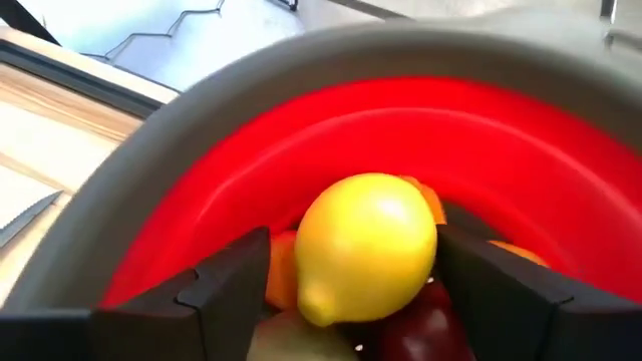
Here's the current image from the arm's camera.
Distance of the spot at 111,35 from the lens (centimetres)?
I'd say 152.0 centimetres.
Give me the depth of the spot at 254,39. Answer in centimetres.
The camera is 156.8 centimetres from the spot at 254,39.
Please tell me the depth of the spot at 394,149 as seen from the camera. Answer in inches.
About 4.9 inches.
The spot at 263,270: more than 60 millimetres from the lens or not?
Yes
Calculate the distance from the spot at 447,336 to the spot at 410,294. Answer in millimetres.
16 millimetres or so.
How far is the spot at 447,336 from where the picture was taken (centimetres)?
I'd say 9.6 centimetres.
